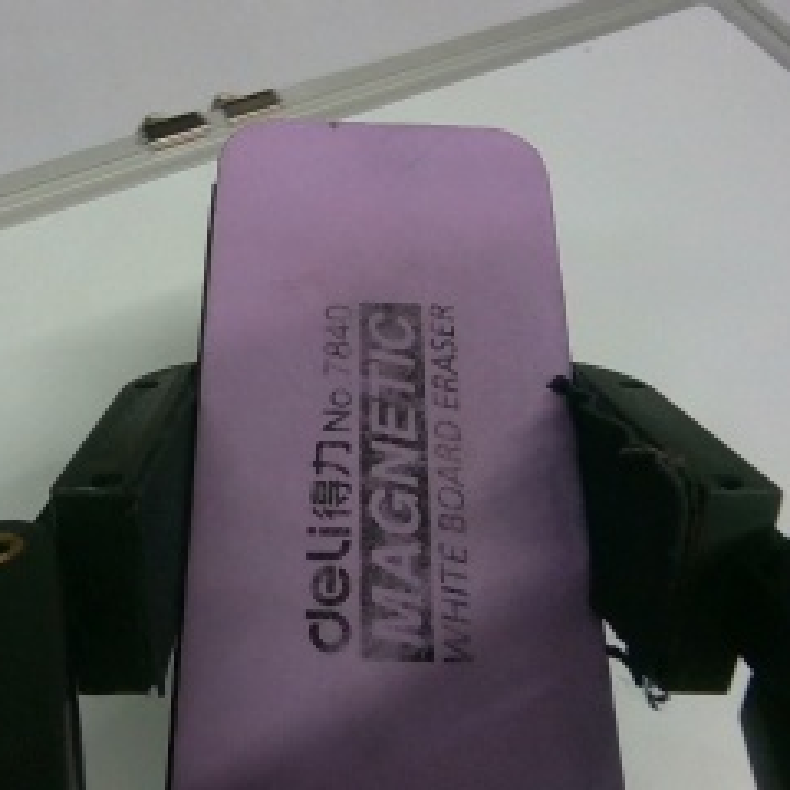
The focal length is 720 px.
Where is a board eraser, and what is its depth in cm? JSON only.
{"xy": [393, 666], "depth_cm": 7.3}
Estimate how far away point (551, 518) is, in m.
0.08
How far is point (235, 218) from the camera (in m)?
0.09
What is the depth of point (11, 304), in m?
0.18
